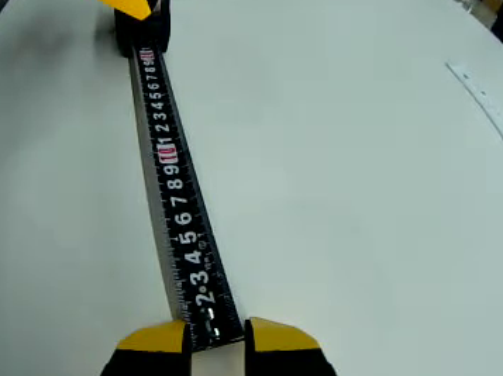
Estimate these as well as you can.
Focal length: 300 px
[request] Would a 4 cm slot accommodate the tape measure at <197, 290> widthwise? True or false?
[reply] True
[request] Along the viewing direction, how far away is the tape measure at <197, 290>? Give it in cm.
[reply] 11.9
